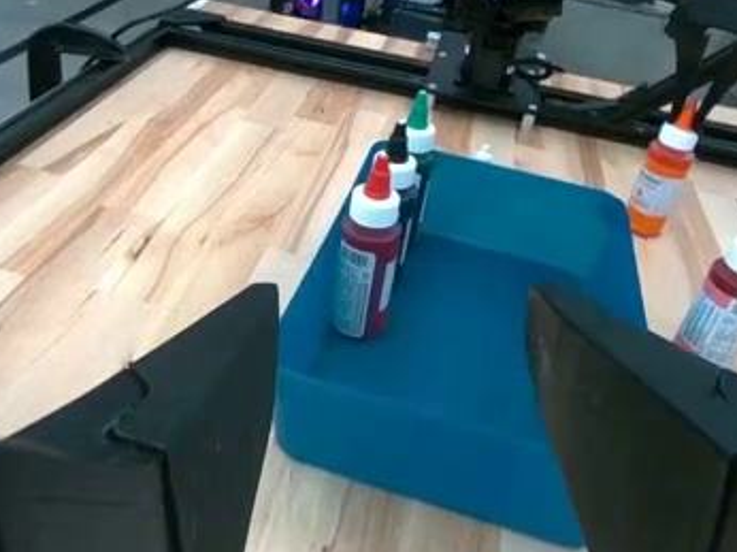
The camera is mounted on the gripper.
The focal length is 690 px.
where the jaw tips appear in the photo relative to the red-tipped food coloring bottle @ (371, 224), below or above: Below.
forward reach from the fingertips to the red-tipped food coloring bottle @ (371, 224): 10.3 in.
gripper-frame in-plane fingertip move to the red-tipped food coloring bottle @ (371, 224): 0.1 in to the right and 3.6 in down.
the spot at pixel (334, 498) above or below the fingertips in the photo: Below.
